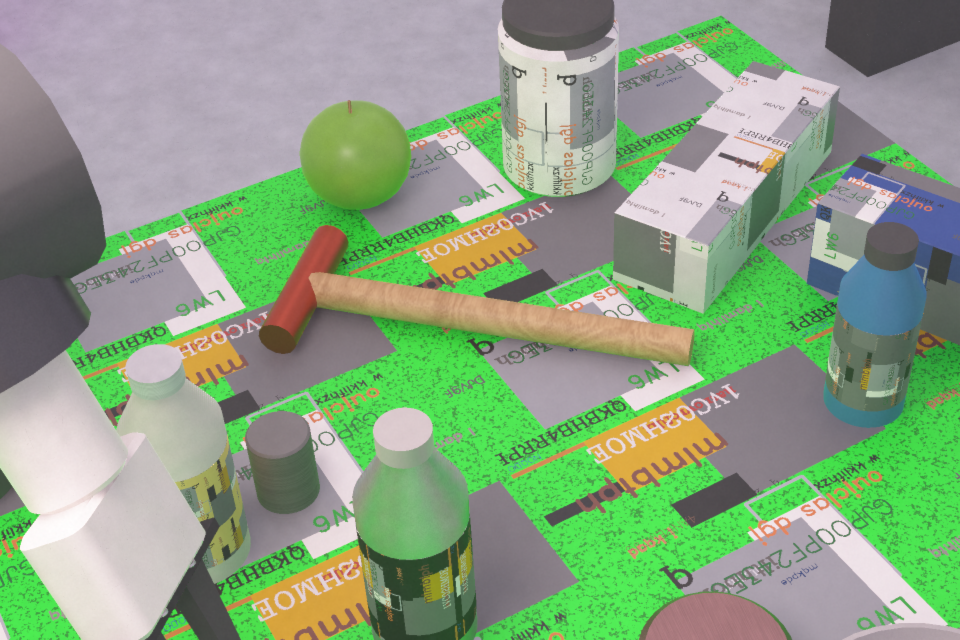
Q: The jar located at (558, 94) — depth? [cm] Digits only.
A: 108.8
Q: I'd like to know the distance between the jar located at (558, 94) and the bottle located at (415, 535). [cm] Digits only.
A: 42.7
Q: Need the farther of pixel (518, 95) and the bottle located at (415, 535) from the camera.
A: pixel (518, 95)
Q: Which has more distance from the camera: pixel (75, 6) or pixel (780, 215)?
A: pixel (75, 6)
